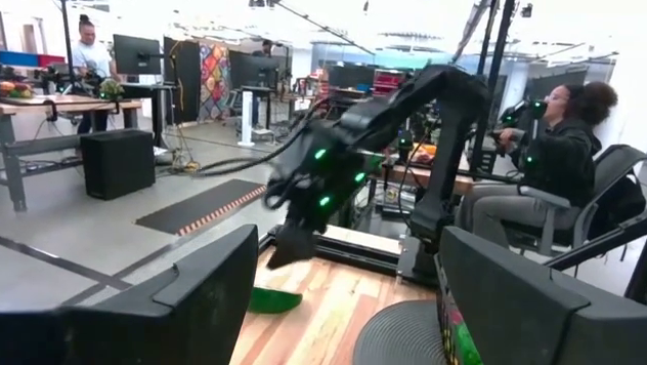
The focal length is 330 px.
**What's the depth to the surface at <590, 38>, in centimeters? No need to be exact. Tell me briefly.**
The surface at <590, 38> has a depth from the camera of 407 centimeters.

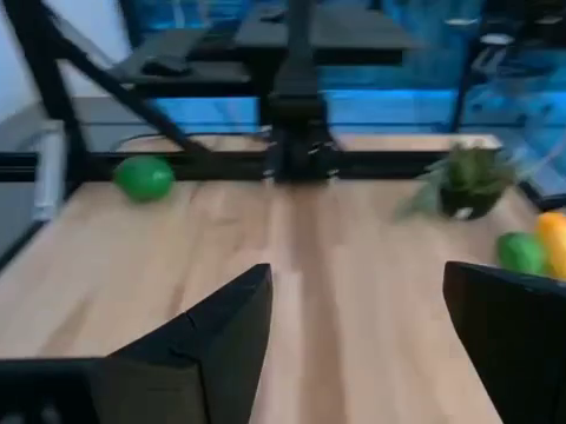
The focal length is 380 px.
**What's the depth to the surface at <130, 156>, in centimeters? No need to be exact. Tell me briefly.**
The surface at <130, 156> has a depth from the camera of 70 centimeters.

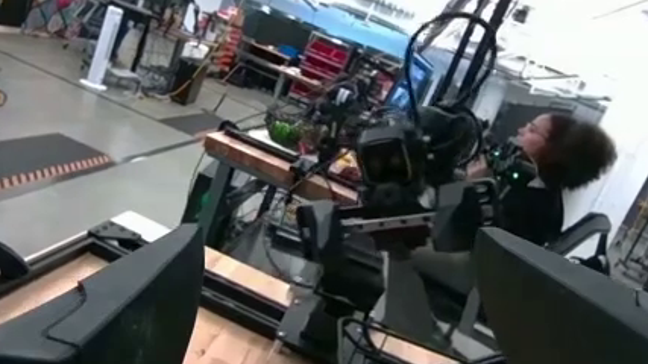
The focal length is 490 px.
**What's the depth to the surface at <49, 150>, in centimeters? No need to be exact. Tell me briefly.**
The surface at <49, 150> has a depth from the camera of 329 centimeters.

